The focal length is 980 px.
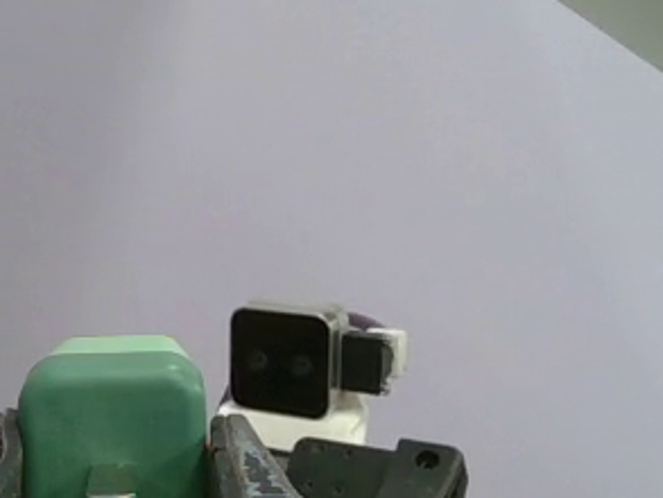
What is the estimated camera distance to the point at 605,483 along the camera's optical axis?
0.873 meters

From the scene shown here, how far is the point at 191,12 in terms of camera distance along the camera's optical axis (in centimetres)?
90.5

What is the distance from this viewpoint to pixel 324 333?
37.5cm

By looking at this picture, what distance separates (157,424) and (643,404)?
0.815 meters

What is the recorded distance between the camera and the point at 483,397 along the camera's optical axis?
874mm

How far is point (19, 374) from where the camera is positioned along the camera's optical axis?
0.845 m

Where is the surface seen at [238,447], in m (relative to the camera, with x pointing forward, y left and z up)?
(0.123, 0.012, -0.025)

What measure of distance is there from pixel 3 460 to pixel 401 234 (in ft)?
2.563

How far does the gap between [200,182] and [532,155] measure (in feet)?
0.975

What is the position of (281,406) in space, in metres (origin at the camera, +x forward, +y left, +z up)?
(0.382, 0.021, -0.062)

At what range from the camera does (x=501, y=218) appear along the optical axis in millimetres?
897

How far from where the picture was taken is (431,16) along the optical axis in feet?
3.006

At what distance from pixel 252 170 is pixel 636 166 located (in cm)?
33.9

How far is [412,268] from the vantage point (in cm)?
88.5

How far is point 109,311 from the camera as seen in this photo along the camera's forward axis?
85.9cm

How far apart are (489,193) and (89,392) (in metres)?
0.791

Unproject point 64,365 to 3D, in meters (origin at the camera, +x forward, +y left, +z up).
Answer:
(0.132, 0.037, -0.016)

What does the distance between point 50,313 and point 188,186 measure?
0.560 feet
